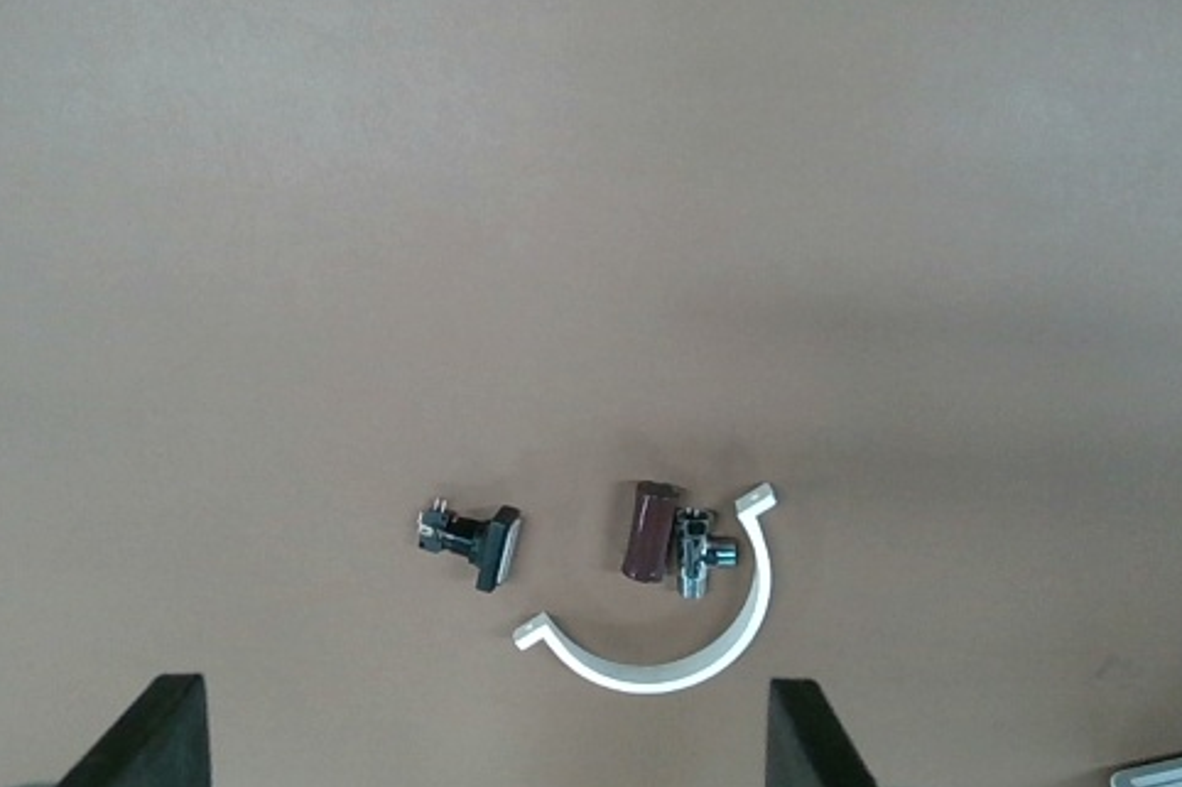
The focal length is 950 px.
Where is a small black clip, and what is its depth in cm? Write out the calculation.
Pixel: (474, 535)
Edges: (419, 536), (513, 552)
Size in pixels = √((513 - 419)² + (552 - 536)²) = 95 px
True size ≈ 6.4 cm
Depth = focal length × true size / size in pixels = 950 × 6.4 / 95 = 64.0 cm
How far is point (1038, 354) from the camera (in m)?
0.605
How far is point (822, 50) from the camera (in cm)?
57.1
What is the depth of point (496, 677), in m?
0.665
